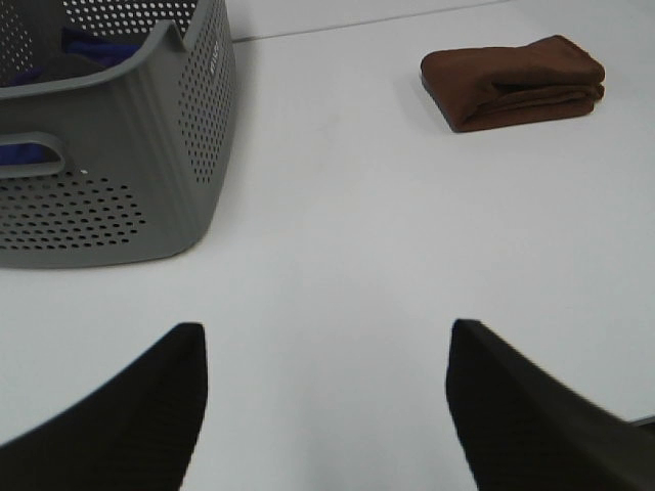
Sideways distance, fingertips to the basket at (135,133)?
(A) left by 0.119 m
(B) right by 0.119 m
A
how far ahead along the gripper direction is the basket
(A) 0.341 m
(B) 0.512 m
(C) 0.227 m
C
